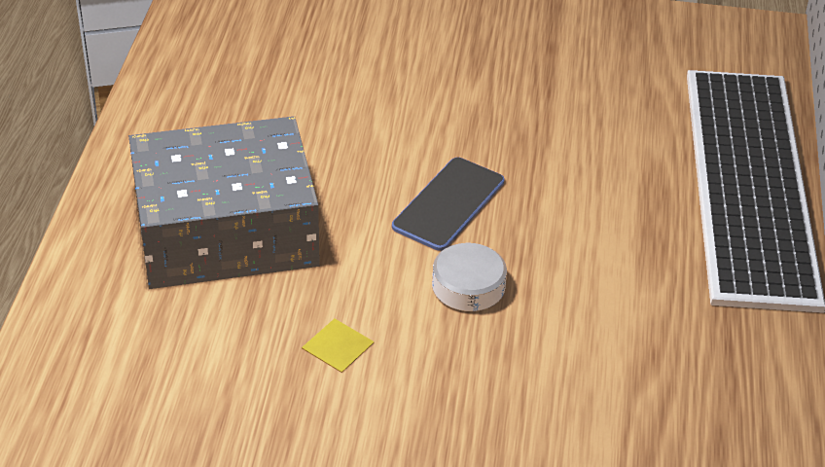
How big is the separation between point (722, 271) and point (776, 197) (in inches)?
6.30

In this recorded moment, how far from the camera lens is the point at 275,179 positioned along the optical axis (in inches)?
69.34

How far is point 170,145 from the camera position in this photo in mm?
1800

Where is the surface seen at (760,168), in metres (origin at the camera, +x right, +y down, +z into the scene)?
(0.437, -0.081, 1.926)

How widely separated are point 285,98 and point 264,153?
0.816 ft

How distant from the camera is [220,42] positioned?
2.115 metres

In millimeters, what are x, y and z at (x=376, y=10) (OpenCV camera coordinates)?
(-51, -318, 2181)

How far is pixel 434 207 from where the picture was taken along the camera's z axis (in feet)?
6.131

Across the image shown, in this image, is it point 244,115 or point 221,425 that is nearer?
point 221,425

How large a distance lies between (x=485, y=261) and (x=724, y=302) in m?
0.278

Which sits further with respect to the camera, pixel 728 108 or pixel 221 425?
pixel 728 108

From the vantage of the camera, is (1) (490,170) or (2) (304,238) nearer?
(2) (304,238)

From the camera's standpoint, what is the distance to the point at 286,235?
1.755m

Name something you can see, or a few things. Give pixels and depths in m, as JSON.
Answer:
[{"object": "phone", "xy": [448, 203], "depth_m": 1.875}, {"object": "can", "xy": [469, 276], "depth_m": 1.746}]

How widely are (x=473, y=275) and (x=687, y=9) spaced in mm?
673

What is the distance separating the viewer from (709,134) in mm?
1975

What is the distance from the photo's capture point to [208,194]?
174.0 cm

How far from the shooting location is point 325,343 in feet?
5.606
